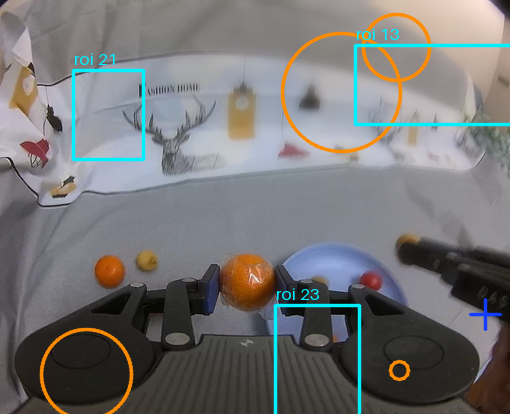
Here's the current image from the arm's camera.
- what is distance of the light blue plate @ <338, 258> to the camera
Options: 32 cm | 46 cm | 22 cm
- 32 cm
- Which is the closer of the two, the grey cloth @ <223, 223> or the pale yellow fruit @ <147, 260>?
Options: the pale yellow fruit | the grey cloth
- the pale yellow fruit
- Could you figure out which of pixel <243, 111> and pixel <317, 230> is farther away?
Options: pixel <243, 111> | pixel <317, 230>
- pixel <243, 111>
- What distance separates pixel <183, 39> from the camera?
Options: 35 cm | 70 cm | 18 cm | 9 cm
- 35 cm
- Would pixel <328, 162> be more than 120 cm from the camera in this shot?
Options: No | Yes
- No
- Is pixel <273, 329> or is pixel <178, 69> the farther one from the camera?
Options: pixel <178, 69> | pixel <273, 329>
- pixel <178, 69>
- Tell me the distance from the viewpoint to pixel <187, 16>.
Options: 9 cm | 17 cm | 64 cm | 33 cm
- 33 cm
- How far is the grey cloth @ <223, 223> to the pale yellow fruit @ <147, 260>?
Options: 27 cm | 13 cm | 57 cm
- 13 cm
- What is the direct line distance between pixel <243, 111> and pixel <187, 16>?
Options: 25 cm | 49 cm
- 25 cm
